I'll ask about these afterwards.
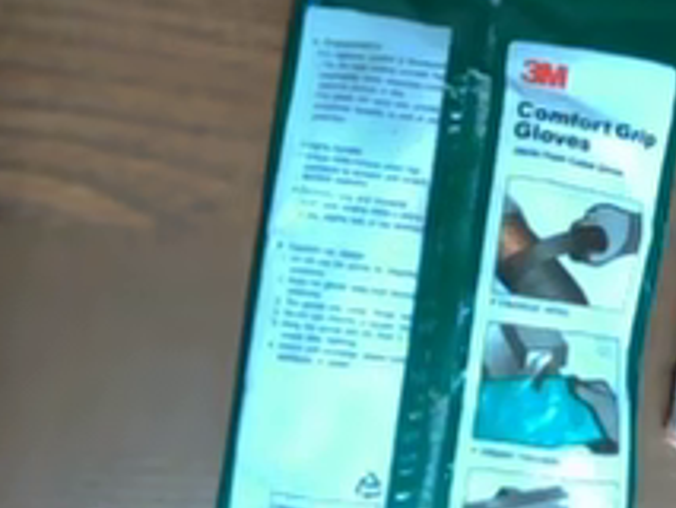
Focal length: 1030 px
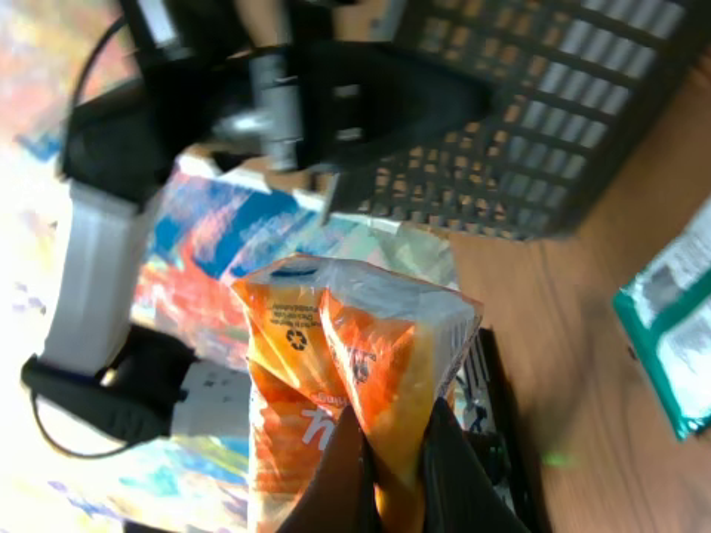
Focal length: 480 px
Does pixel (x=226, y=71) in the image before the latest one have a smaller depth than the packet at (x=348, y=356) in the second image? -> no
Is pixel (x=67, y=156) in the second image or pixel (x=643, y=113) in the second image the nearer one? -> pixel (x=67, y=156) in the second image
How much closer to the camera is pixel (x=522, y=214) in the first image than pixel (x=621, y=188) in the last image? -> 13.4cm
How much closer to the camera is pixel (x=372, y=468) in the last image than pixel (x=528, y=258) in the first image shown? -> 25.3cm
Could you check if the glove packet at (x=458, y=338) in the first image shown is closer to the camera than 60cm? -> yes
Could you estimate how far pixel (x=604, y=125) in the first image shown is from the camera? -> 33.6cm
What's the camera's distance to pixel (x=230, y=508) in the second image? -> 168.3cm
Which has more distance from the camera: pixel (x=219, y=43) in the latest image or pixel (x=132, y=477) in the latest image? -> pixel (x=132, y=477) in the latest image
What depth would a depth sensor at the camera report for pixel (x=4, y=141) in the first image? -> 35.6cm
